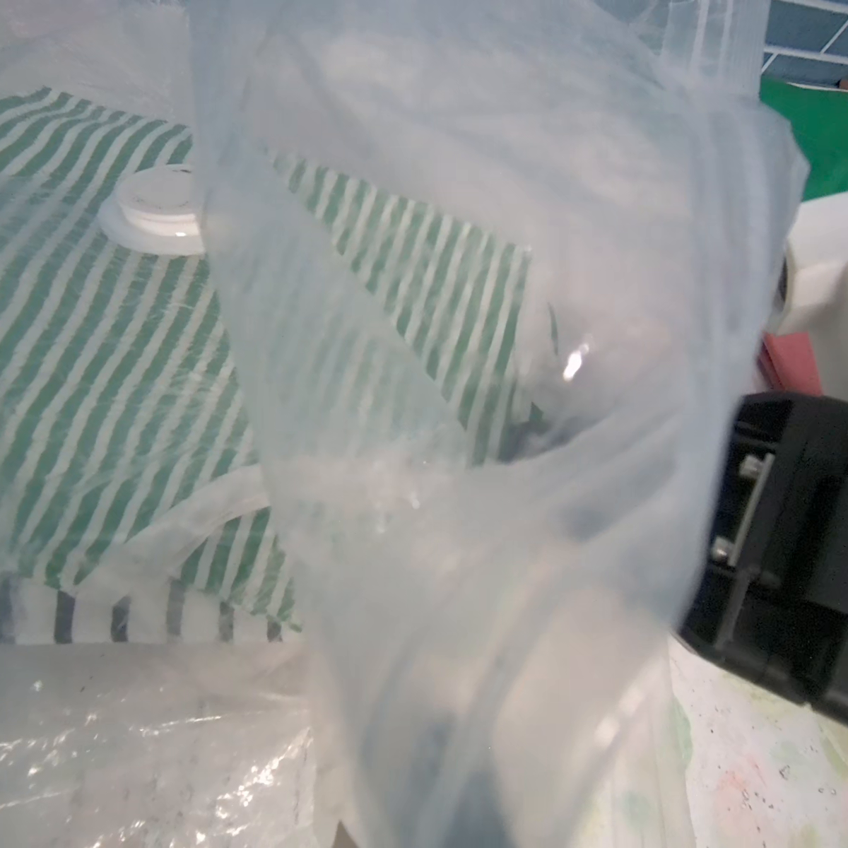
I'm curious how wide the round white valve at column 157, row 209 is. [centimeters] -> 4.6 centimeters
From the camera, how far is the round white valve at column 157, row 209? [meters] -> 0.228 meters
